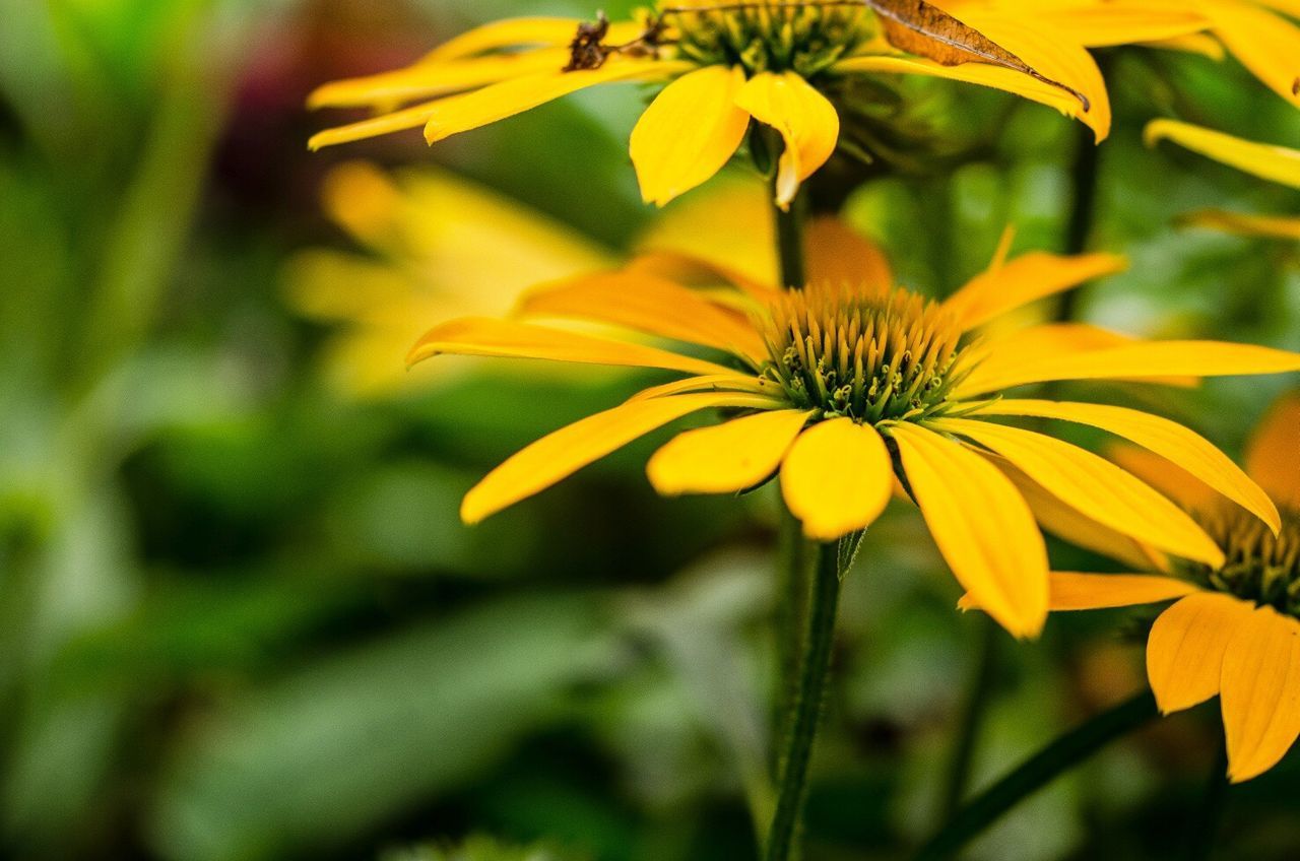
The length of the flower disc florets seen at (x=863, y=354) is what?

Approximately 0.03 m.

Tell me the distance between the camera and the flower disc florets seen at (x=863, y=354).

Roughly 0.25 m from the viewpoint.

